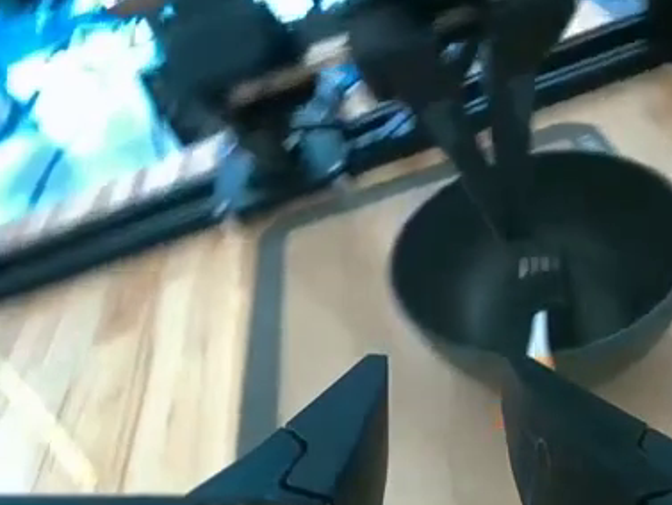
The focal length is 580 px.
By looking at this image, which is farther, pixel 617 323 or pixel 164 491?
pixel 164 491

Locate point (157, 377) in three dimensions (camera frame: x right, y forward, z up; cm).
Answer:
(-12.9, 43.1, -9.1)

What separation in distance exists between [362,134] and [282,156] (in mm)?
76

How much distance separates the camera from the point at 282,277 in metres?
0.46

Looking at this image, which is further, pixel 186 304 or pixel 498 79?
pixel 186 304

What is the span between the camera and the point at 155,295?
512mm

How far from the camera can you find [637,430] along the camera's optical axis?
0.226ft

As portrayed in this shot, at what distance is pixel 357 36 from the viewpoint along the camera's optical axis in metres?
0.18

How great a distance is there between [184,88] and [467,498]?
223 mm

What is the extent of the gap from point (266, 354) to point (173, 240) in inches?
8.13

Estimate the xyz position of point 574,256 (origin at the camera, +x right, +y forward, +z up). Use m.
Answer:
(0.142, 0.331, -0.002)

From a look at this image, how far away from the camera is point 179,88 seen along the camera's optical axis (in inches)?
7.80

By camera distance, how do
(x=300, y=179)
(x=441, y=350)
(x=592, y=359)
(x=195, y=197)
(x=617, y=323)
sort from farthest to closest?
(x=195, y=197) → (x=300, y=179) → (x=617, y=323) → (x=441, y=350) → (x=592, y=359)

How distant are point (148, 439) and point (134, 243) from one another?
0.770 ft

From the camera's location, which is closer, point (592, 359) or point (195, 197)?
point (592, 359)

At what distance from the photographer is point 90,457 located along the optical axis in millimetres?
397

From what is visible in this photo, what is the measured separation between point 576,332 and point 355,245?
19.9 cm

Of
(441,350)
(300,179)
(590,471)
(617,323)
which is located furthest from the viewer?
(300,179)

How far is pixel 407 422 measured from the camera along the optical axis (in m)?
0.32

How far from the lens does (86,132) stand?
3.52 m

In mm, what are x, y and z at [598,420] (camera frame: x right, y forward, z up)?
(35, 73, -22)

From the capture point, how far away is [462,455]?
29.2 cm

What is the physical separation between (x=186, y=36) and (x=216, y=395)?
0.857 feet
